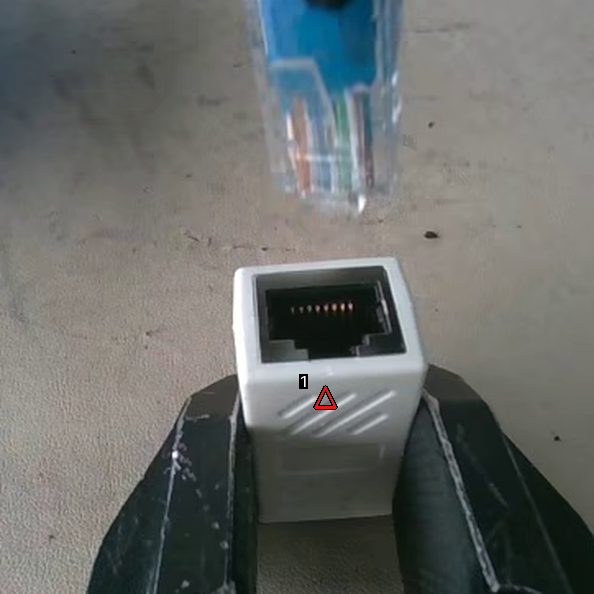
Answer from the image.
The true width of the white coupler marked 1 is 20 mm.
